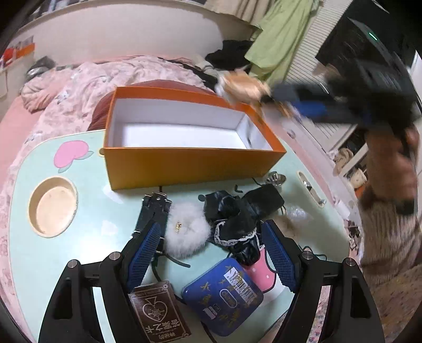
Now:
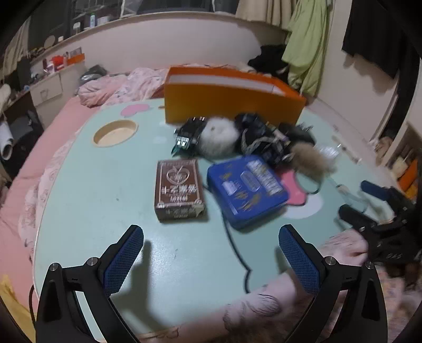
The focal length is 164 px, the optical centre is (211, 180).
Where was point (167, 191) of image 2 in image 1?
[152, 331]
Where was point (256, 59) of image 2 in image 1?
[215, 54]
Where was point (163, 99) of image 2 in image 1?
[104, 132]
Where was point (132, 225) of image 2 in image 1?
out of view
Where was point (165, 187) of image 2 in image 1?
[148, 327]
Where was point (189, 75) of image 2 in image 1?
[138, 101]
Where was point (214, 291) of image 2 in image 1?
out of view
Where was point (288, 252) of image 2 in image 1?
on the gripper
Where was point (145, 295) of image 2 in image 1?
out of view
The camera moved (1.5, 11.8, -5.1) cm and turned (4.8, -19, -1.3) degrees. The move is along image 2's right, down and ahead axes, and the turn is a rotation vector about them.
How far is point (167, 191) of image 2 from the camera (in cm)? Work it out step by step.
Match in image 1: (152, 331)
Lens distortion: too large to triangulate
Depth by eye ≈ 13.6 cm
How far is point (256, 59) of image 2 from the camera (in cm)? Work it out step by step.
Match in image 1: (215, 54)
Lens distortion: too large to triangulate
Depth by eye ≈ 106.4 cm
